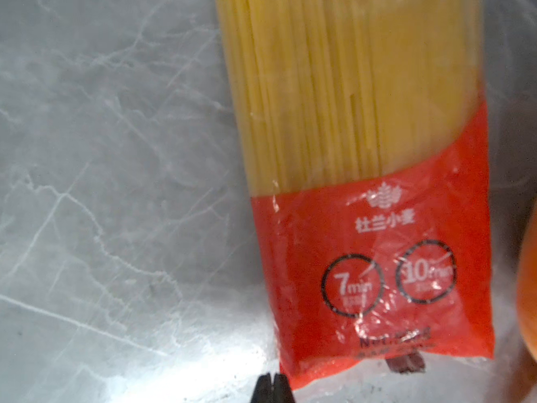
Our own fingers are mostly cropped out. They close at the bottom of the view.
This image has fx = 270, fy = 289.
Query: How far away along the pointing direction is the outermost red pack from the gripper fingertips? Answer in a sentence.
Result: Along the gripper's pointing direction, the outermost red pack lies ahead of the fingertips by 0.5 inches.
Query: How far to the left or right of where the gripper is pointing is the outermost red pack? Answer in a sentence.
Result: The left-right offset of the outermost red pack with respect to the end effector is 1.4 inches to the right.
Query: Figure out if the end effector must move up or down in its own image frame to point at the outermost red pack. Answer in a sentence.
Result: For pointing at the outermost red pack, the required shift in the wrist image is up.
